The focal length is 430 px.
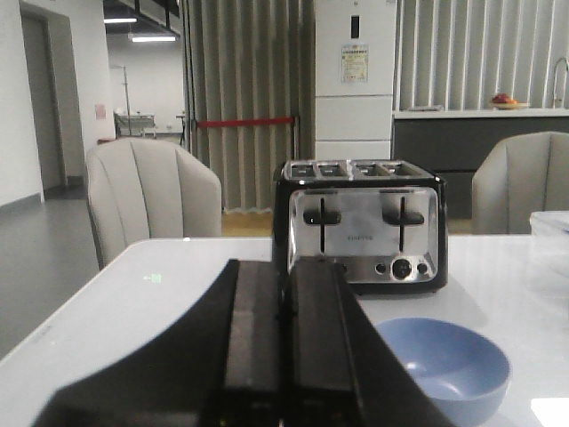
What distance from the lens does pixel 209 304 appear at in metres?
0.092

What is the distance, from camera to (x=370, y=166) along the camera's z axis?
75.9 cm

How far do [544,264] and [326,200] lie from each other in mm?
428

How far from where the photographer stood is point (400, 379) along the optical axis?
0.073m

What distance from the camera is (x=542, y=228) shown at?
0.779 metres

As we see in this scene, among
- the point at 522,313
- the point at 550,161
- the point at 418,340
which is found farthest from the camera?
the point at 550,161

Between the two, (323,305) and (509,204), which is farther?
(509,204)

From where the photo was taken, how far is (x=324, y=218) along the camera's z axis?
2.034 ft

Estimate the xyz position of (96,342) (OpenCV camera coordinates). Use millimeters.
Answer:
(-230, 182, 537)

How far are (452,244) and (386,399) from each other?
2.850ft

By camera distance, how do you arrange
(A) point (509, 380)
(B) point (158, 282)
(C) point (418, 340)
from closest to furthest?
(A) point (509, 380) → (C) point (418, 340) → (B) point (158, 282)

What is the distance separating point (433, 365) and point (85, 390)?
458 mm

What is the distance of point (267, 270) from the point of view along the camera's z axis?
0.110 meters

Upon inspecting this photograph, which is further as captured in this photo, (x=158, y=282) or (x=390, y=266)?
(x=158, y=282)

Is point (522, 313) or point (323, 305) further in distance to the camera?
point (522, 313)

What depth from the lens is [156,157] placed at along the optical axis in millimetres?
1636

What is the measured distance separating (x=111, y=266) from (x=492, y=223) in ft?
4.524

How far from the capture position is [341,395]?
0.070m

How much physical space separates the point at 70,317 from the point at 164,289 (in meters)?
0.136

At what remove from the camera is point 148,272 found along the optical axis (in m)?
0.758

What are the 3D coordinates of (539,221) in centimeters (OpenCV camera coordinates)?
(45.1, 5.0, 78.0)

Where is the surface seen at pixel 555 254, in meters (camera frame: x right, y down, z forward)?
(0.473, 0.107, 0.770)
